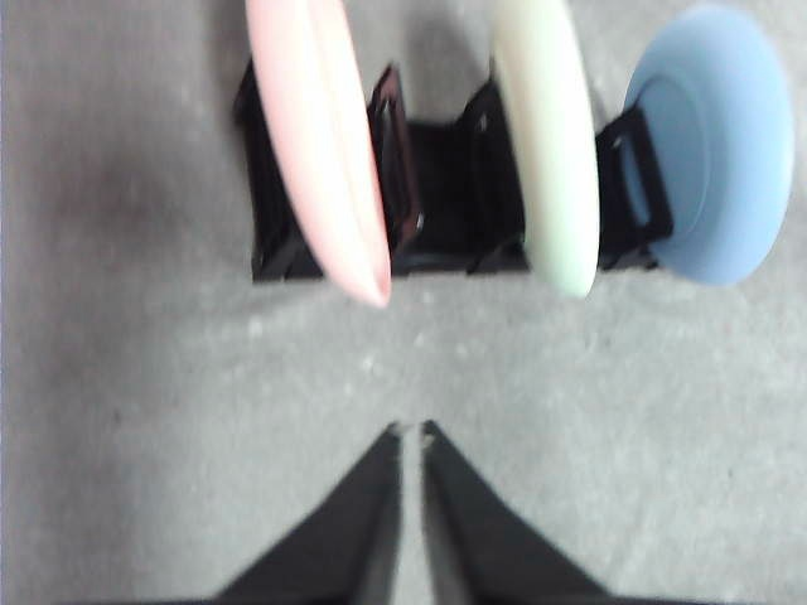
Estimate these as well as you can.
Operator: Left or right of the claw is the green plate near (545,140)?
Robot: right
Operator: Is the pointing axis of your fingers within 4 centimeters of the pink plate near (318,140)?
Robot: no
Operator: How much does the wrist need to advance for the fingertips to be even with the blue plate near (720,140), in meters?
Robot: 0.283 meters
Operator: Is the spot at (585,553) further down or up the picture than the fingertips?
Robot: down
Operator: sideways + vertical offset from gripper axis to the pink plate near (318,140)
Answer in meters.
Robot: left by 0.036 meters, then up by 0.053 meters
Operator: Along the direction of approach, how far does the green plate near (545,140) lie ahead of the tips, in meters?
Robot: 0.194 meters
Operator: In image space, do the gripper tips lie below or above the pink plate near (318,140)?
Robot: below
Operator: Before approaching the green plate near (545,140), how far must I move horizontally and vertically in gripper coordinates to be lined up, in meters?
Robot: right by 0.065 meters, then up by 0.047 meters
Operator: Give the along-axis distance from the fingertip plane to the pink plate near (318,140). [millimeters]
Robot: 115 millimeters
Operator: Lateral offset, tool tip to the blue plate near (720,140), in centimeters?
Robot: right by 19.9 centimeters
